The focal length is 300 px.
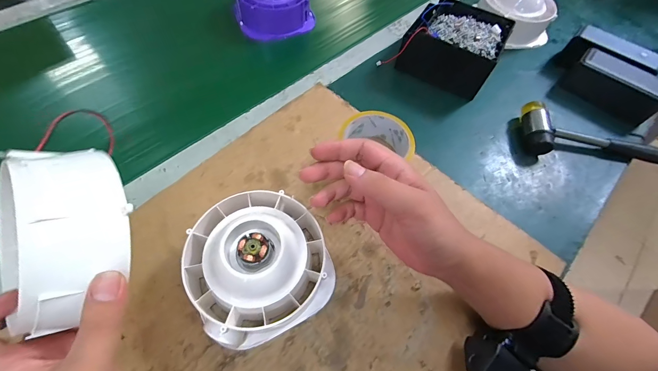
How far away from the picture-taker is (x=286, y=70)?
1077 millimetres

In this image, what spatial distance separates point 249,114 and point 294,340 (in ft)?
0.981

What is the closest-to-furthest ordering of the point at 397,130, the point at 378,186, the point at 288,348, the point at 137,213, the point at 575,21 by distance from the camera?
the point at 378,186, the point at 288,348, the point at 137,213, the point at 397,130, the point at 575,21

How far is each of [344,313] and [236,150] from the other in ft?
0.774

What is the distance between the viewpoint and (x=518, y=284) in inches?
9.59

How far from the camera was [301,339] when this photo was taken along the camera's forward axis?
290 millimetres

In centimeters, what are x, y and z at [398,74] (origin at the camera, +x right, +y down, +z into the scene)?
(11.6, -18.5, 50.1)

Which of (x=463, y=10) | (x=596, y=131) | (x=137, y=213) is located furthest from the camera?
(x=463, y=10)

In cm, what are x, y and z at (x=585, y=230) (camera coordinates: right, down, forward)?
(31.6, 5.5, 37.1)

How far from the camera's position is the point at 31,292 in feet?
0.544

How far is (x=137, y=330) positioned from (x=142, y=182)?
0.549 ft

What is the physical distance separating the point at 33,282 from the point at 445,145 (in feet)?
1.416

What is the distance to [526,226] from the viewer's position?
1.216ft

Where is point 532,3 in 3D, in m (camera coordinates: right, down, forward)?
(0.362, -0.322, 0.535)

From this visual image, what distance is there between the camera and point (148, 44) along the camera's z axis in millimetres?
797

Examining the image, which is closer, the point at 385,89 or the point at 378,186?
the point at 378,186

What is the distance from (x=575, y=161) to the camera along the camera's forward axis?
0.425 m

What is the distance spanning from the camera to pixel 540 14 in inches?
21.12

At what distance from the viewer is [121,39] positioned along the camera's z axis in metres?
0.749

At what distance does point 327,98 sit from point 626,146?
43.4cm

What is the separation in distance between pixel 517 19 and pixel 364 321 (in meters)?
0.582

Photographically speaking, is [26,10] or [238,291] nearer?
[238,291]

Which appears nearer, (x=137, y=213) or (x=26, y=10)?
(x=137, y=213)
